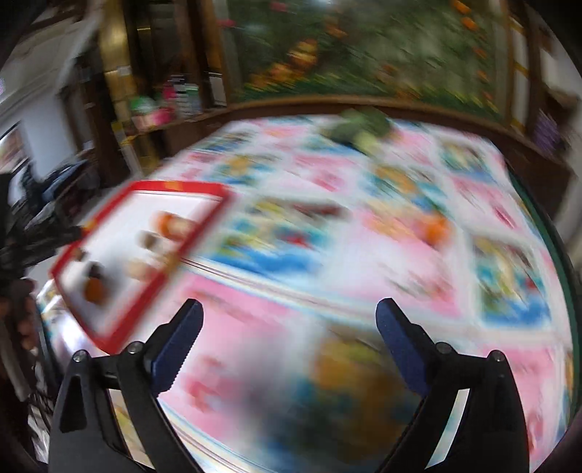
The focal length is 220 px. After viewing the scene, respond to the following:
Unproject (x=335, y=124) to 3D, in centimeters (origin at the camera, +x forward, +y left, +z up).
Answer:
(40.4, -9.6, 23.2)

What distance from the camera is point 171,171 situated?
450 millimetres

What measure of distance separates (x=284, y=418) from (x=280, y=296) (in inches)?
4.07

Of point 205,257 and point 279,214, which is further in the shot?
point 279,214

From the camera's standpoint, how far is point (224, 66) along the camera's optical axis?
112.0 cm

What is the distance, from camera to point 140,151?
1855mm

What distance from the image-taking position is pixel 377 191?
11.35 inches

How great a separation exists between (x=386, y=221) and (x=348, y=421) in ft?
0.687

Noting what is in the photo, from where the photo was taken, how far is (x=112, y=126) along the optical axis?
2398 mm

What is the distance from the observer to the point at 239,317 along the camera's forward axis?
0.593 ft

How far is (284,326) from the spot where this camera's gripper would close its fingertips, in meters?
0.052

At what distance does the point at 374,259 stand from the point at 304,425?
0.520ft

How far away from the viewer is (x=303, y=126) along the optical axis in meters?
0.514

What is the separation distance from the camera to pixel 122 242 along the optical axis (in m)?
0.274

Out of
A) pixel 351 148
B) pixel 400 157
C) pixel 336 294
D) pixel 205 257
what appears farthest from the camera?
pixel 351 148

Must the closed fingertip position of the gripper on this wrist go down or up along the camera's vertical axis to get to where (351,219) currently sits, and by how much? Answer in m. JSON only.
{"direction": "up", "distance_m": 0.061}

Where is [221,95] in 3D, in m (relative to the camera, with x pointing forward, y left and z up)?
(1.345, 0.490, 1.056)

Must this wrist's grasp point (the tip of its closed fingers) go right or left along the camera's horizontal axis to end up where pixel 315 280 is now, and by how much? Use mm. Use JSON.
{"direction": "right", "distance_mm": 23}

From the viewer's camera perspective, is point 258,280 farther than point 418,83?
No

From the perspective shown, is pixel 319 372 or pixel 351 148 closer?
pixel 319 372

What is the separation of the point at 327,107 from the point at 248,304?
1.221m

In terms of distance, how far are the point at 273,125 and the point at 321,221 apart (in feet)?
1.379

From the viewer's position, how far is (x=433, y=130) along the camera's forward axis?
0.399 m

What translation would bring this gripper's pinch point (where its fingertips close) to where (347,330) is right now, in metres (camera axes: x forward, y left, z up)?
(0.030, -0.045, -0.033)

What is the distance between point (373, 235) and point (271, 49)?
1415 mm

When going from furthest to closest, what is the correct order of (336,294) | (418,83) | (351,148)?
(418,83)
(351,148)
(336,294)

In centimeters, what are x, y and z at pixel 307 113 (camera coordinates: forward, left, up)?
(115.1, -11.2, 73.4)
